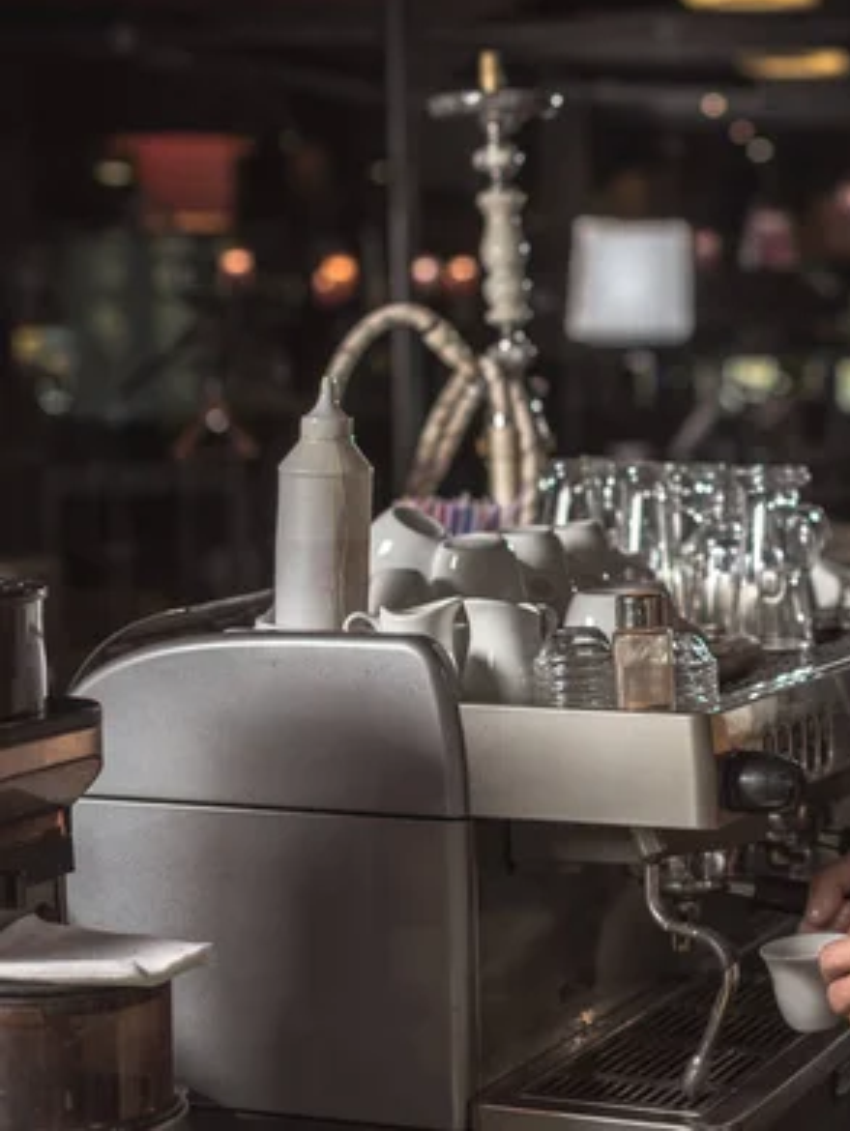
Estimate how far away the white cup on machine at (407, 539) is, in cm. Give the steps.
Edges: (370, 535), (445, 535)
True size ≈ 5.7 cm
Apparent size = 445 − 370 = 75 px
Focal length ≈ 3220 px
Distance = focal length × true size ÷ apparent size = 3220 × 5.7 ÷ 75 = 244.7 cm
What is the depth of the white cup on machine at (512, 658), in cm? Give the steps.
Edges: (506, 601), (506, 704)
True size ≈ 7.1 cm
Apparent size = 704 − 601 = 103 px
Distance = focal length × true size ÷ apparent size = 3220 × 7.1 ÷ 103 = 222.0 cm
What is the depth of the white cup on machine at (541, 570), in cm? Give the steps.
Edges: (520, 527), (561, 615)
True size ≈ 7.5 cm
Apparent size = √((561 − 520)² + (615 − 527)²) = 97 px
Distance = focal length × true size ÷ apparent size = 3220 × 7.5 ÷ 97 = 249.0 cm
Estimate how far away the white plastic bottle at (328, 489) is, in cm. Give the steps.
Edges: (330, 378), (319, 631)
True size ≈ 17.9 cm
Apparent size = √((330 − 319)² + (631 − 378)²) = 253 px
Distance = focal length × true size ÷ apparent size = 3220 × 17.9 ÷ 253 = 227.8 cm
